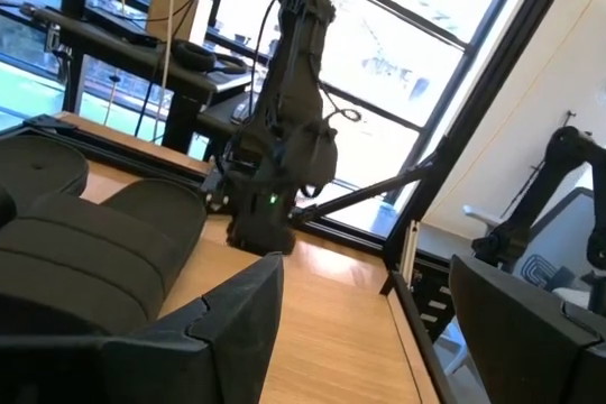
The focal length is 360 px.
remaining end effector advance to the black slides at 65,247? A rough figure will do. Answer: 0.08 m
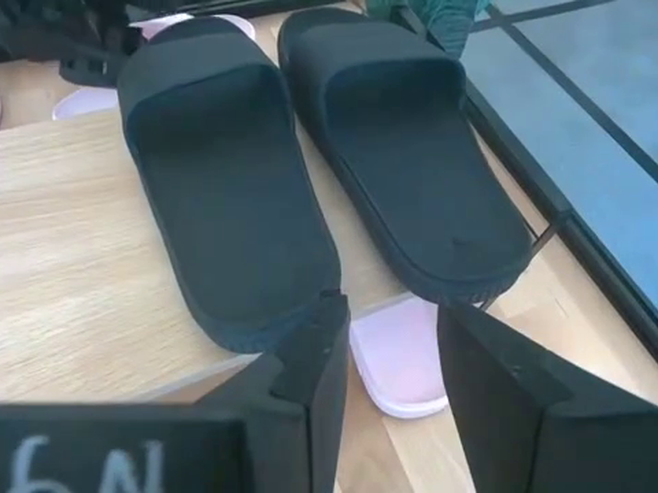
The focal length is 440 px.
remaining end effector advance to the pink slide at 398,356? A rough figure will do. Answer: 0.19 m
